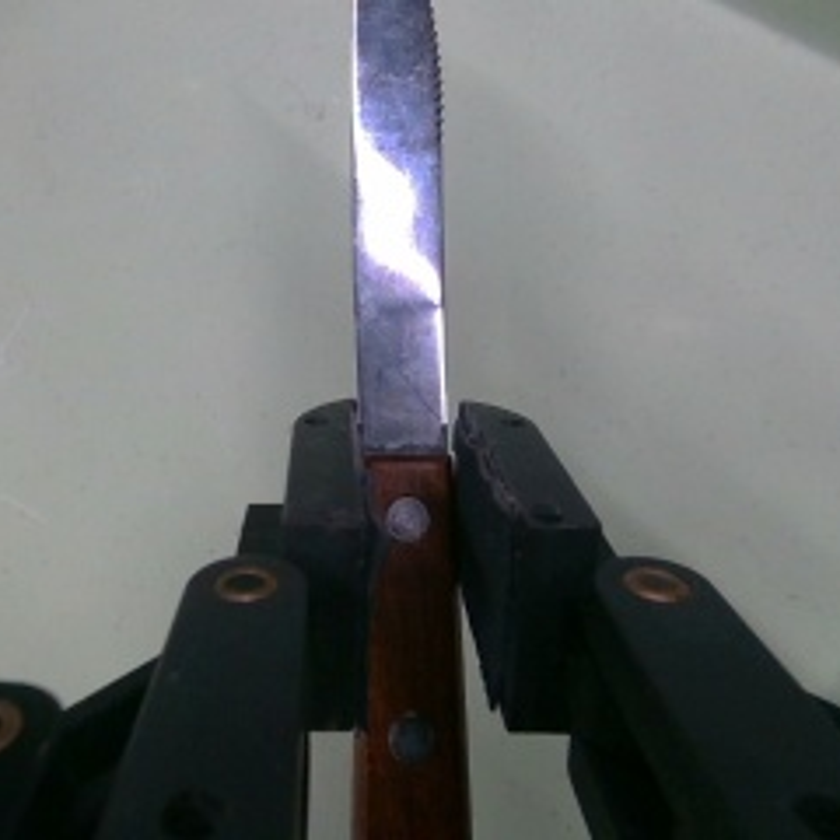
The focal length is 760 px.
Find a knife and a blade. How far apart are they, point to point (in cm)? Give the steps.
Knife: pixel (411, 789), depth ≈ 8.1 cm
Blade: pixel (393, 54), depth ≈ 10.4 cm
Gap across the image ≈ 9.0 cm
Depth gap = 10.4 - 8.1 = 2.3 cm
Straight-line distance = sqrt(gap across the image^2 + depth gap^2) = sqrt(9.0^2 + 2.3^2) = 9.3 cm
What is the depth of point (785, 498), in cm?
13.7
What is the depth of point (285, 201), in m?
0.183
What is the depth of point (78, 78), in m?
0.210
